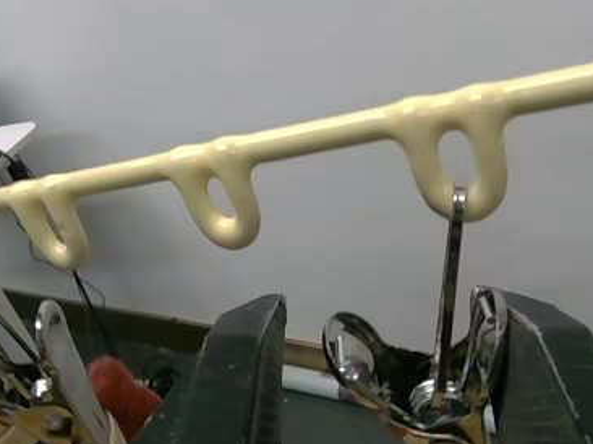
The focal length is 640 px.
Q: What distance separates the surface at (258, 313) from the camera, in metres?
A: 0.092 m
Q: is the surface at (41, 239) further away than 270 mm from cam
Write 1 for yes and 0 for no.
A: 0
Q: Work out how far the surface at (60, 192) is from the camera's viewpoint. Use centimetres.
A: 11.3 cm
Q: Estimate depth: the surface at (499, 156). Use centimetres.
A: 9.4 cm
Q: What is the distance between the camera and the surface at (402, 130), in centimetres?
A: 9.5 cm
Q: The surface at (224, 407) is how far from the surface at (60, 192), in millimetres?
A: 60 mm
